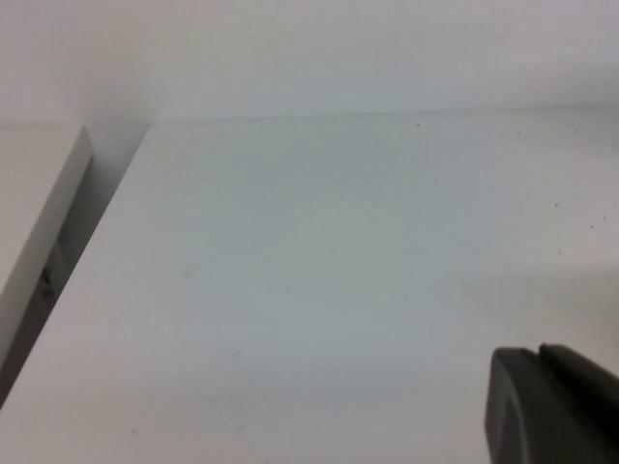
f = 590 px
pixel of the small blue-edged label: Can't see any small blue-edged label.
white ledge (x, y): (39, 221)
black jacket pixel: Black jacket not visible.
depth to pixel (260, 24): 57.0 cm.
